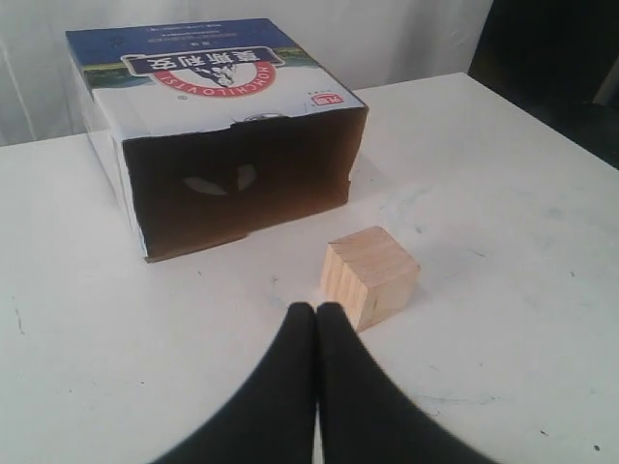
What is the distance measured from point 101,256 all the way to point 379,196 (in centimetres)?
32.1

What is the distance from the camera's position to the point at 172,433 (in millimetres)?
340

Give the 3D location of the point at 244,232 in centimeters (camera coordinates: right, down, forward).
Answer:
(-6.8, 2.3, 50.1)

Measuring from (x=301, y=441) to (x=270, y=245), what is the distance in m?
0.436

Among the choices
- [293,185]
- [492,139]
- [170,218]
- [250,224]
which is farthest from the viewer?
[492,139]

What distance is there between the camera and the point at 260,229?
51.5 cm

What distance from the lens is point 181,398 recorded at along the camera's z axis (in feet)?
1.182

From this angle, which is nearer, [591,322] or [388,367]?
[388,367]

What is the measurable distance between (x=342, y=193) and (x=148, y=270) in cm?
22.9

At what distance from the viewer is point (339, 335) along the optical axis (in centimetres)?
9.7

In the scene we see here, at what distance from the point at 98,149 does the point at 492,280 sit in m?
0.442

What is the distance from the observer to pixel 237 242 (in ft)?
1.627

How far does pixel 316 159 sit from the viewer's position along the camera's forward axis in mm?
533

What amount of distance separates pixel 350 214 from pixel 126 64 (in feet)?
0.933

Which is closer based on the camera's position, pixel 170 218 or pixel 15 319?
pixel 15 319

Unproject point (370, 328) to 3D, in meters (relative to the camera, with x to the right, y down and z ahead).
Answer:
(0.057, 0.107, 0.434)

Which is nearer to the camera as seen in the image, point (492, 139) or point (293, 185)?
point (293, 185)

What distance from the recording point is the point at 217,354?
39.3 centimetres

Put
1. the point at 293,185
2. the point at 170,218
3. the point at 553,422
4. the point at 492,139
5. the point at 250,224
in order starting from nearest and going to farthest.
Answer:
1. the point at 553,422
2. the point at 170,218
3. the point at 250,224
4. the point at 293,185
5. the point at 492,139

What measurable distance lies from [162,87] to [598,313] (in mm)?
481

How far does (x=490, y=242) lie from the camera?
55.1 centimetres

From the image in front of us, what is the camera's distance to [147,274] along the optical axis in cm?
44.7

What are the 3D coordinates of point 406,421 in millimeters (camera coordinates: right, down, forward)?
(14, 30, 69)
